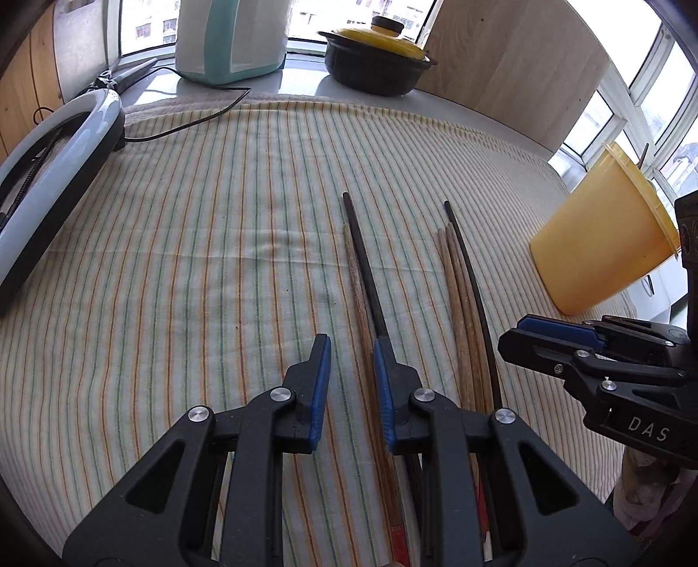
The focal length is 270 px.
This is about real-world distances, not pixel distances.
For the log: distance between point [465, 229] and point [408, 216]? Tell me briefly. -> Around 5.4 centimeters.
For the log: distance between point [409, 205] and point [494, 102]? Tell me briefly. -> Around 50.4 centimeters.
For the log: distance between point [542, 348] and point [423, 90]? Tell me briefly. -> Around 50.9 centimeters.
Say the depth of point [494, 102]. Tell me briefly. -> It's about 44.8 centimeters away.
